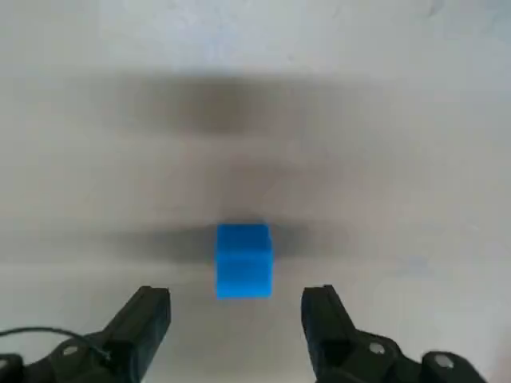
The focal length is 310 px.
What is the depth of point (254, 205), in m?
0.22
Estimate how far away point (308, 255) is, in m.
0.24
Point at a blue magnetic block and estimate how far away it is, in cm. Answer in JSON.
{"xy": [243, 245], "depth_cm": 19.8}
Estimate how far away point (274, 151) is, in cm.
20.2
